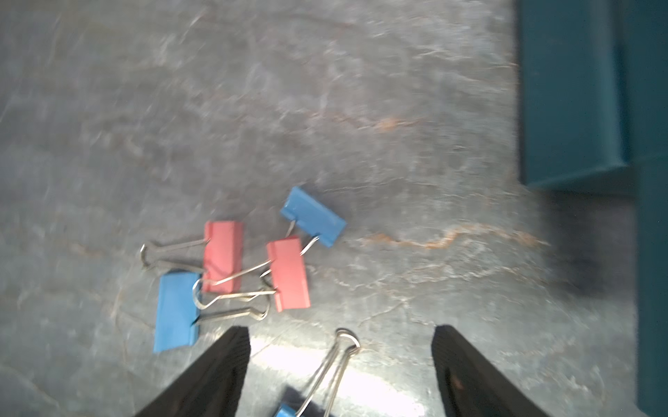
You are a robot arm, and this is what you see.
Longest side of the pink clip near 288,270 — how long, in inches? 2.0 in.
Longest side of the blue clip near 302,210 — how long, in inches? 2.0 in.
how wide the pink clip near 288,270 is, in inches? 1.0 in.
